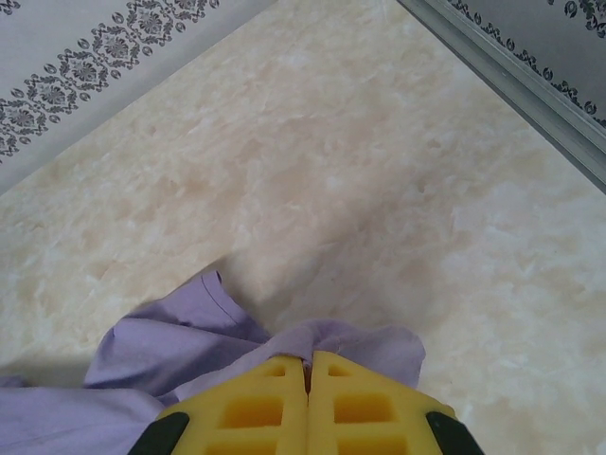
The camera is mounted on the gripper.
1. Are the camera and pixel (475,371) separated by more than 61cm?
Nope
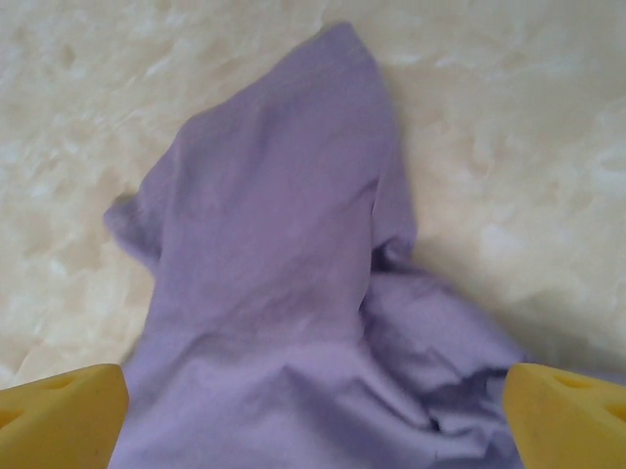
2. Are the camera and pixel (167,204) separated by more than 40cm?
Nope
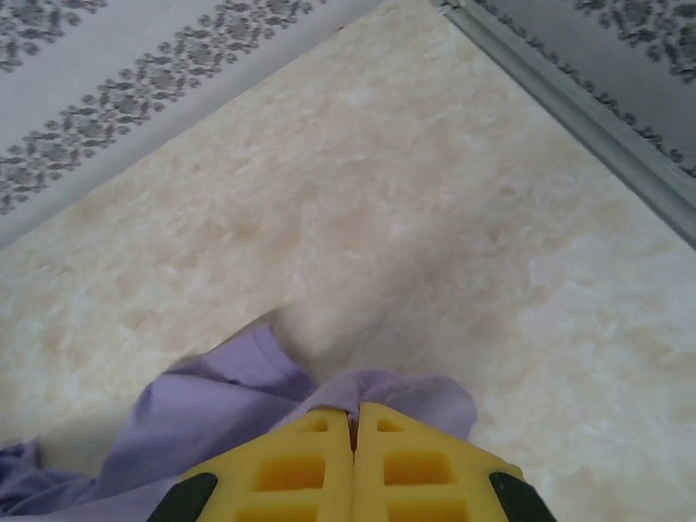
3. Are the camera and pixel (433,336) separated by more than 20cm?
Yep
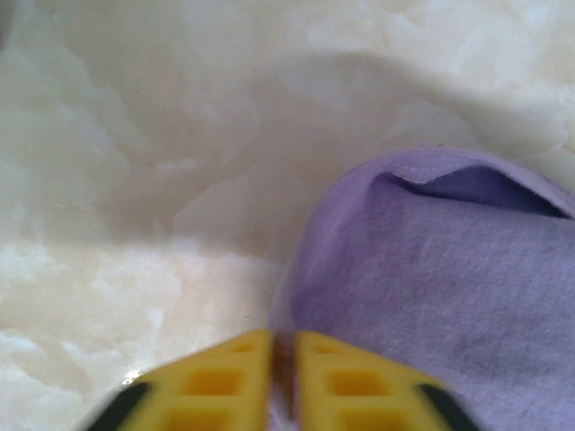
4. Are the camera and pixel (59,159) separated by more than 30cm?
Nope
